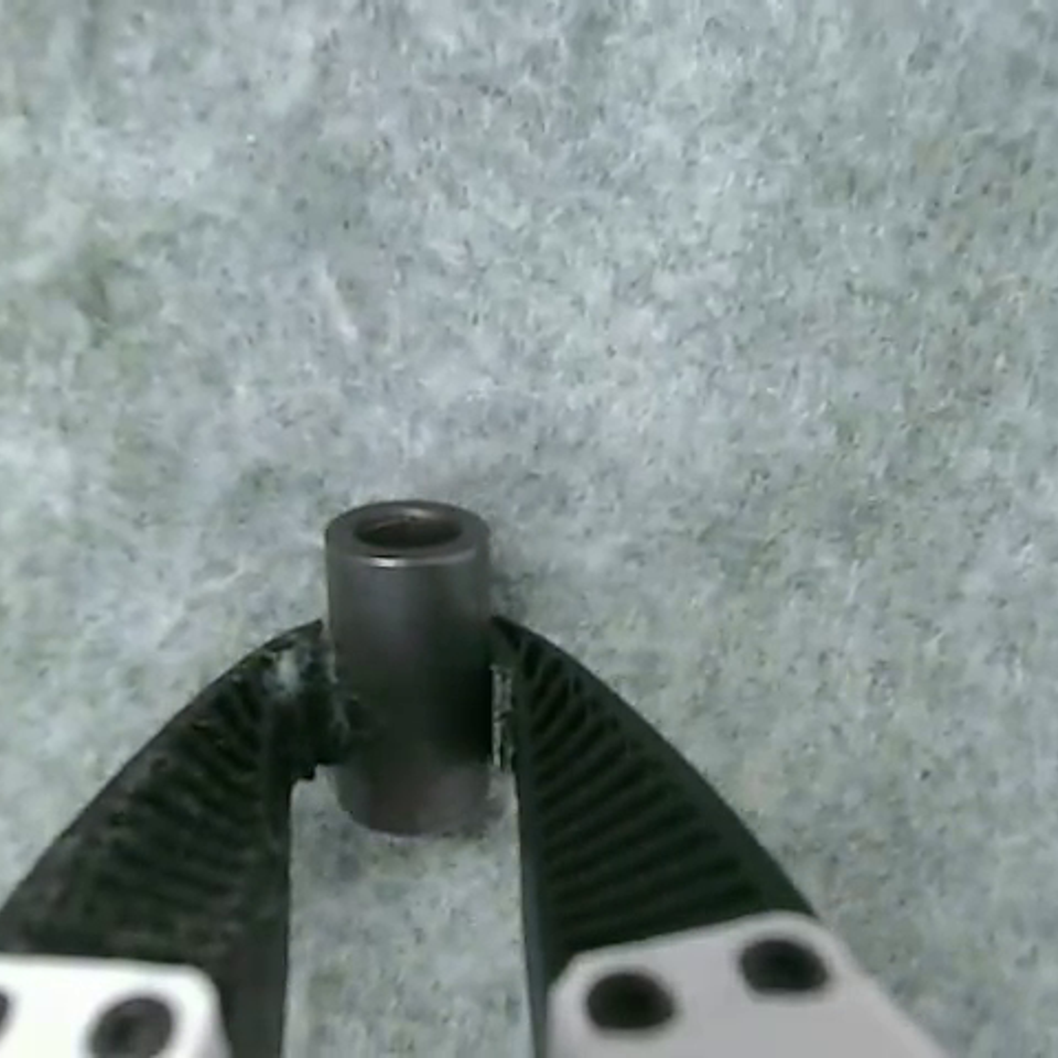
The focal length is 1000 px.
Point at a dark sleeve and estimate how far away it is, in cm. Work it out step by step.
Position in the image: (408, 640)
Endpoints: (407, 500), (418, 833)
Size in pixels = sqrt((418 - 407)**2 + (833 - 500)**2) = 333 px
Physical size ~ 3.9 cm
Depth = focal length * physical size / size in pixels = 1000 * 3.9 / 333 = 11.7 cm
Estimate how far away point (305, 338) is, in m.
0.121
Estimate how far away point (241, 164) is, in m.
0.118
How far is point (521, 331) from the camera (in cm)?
12.6
